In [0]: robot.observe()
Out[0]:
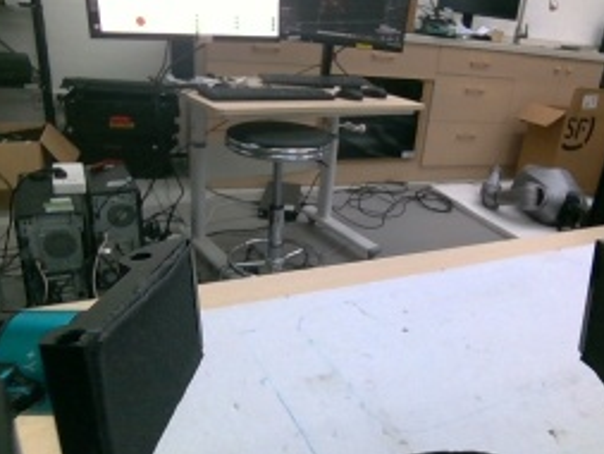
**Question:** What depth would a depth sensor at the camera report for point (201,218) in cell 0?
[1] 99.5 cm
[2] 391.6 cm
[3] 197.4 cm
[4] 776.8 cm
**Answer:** [3]

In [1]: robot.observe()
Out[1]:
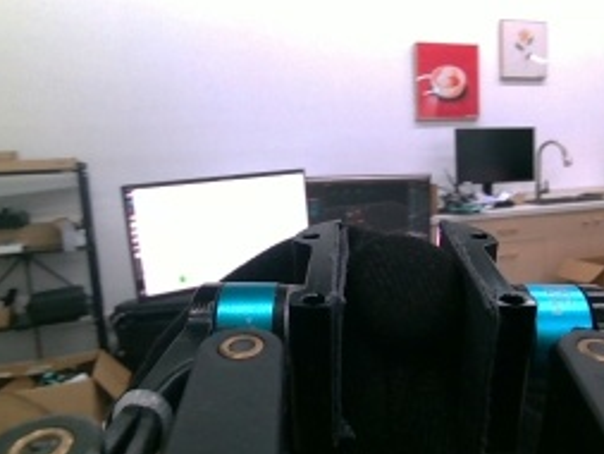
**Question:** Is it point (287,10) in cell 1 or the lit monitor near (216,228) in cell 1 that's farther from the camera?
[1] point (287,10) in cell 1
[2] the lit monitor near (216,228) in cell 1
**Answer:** [1]

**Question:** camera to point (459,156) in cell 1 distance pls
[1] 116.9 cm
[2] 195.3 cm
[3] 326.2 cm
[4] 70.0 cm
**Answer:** [3]

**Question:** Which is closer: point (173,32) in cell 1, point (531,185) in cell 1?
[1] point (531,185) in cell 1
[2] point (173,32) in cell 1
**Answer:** [2]

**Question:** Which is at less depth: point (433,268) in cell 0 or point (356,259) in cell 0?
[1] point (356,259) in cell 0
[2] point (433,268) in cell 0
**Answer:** [2]

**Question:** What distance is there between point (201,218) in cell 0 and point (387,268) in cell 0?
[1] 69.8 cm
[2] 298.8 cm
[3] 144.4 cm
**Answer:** [3]

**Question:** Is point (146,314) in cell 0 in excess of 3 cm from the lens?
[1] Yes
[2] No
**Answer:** [1]

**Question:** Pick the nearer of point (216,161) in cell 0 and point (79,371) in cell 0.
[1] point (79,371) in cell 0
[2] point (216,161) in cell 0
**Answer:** [1]

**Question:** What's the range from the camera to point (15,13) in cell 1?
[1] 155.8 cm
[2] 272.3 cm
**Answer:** [2]

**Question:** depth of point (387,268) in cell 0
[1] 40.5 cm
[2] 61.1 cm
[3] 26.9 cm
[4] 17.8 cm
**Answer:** [2]

